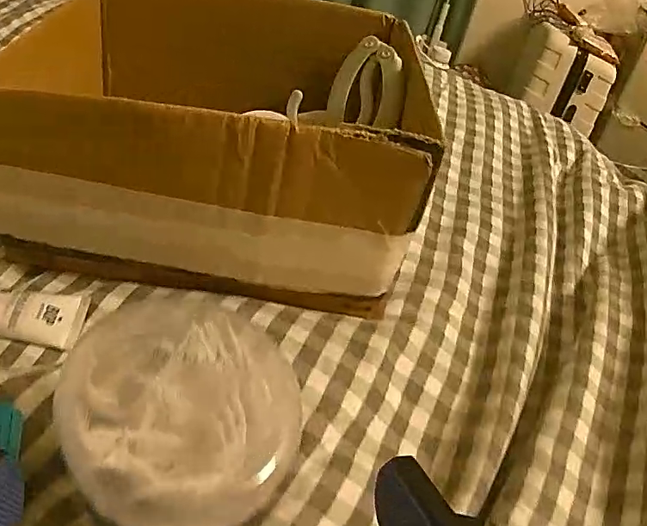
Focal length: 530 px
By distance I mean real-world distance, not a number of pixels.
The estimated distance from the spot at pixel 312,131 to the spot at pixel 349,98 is 11 cm.
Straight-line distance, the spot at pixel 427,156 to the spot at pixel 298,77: 19 cm.
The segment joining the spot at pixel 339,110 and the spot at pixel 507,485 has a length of 22 cm.
